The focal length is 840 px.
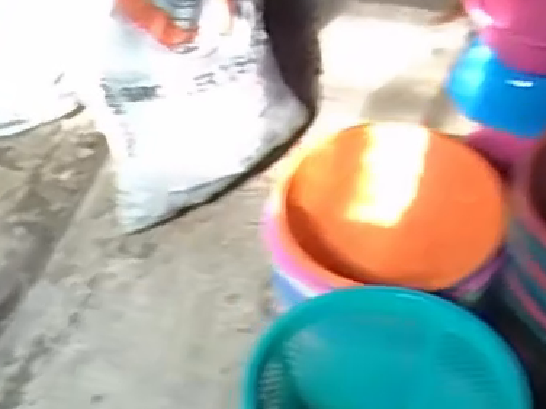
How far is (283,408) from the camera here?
1.100 meters

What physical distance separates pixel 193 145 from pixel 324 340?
715mm

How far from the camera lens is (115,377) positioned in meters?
1.662

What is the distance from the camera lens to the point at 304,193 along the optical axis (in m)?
1.446

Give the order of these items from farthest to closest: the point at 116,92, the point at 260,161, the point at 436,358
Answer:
the point at 260,161 → the point at 116,92 → the point at 436,358

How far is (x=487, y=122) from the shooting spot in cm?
182.5

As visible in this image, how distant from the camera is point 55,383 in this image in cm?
167.3

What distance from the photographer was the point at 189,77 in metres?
1.694

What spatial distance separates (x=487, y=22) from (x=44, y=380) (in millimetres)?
1155

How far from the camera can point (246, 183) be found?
190.1 centimetres

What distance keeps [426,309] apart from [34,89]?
1.245 meters

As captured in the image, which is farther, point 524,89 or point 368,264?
point 524,89

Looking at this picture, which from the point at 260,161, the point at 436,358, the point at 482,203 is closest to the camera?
the point at 436,358

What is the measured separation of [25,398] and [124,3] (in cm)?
80.3

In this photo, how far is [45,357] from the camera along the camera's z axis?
1706 millimetres

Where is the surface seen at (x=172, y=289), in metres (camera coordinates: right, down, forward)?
(-0.223, 0.186, 1.849)

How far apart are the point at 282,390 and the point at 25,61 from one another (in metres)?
1.195

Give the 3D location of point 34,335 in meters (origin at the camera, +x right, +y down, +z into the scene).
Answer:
(-0.523, 0.287, 1.825)

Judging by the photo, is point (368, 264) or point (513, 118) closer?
point (368, 264)

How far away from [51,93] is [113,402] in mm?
810

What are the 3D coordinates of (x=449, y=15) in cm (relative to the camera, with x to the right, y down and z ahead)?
(47.1, -50.8, 227.2)

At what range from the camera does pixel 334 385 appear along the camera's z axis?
1.170 metres

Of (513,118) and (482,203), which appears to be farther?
(513,118)
